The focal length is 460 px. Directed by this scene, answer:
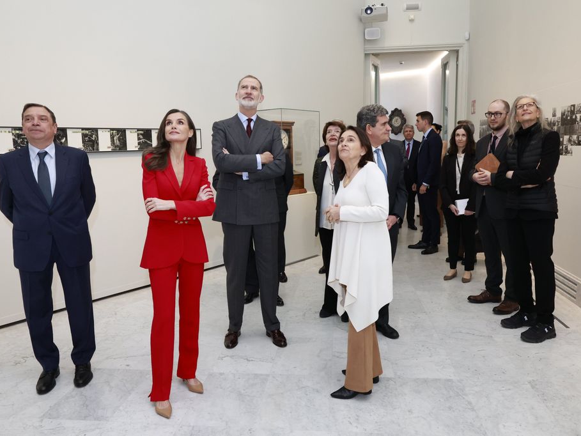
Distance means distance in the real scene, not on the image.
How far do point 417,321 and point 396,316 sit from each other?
0.20 meters

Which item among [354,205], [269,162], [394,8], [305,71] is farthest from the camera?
[394,8]

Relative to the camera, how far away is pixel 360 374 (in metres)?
2.60

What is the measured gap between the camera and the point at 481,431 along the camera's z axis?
238cm

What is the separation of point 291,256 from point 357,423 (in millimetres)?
3527

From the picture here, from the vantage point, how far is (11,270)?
4003 mm

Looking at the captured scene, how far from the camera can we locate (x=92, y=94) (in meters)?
4.41

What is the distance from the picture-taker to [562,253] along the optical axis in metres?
4.71

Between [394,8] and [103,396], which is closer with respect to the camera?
[103,396]

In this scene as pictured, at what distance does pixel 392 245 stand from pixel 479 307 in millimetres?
1319

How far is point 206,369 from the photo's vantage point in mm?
3116

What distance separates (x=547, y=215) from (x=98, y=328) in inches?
143

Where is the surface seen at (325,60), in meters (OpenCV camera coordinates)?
(0.54, -2.47, 7.27)

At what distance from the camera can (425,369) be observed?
10.0 ft

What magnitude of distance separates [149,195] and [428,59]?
10.9 meters

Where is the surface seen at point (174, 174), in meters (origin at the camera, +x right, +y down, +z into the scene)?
(-0.64, -0.24, 2.55)

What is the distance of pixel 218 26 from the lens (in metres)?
5.49

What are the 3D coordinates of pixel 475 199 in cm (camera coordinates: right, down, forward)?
(179, -18, 450)

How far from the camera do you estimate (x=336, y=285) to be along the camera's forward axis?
269 cm

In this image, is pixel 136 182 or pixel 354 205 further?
pixel 136 182

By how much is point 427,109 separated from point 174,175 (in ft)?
39.1

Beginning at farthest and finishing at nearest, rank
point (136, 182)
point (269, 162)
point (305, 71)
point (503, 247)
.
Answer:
point (305, 71) → point (136, 182) → point (503, 247) → point (269, 162)

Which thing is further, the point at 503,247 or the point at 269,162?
the point at 503,247
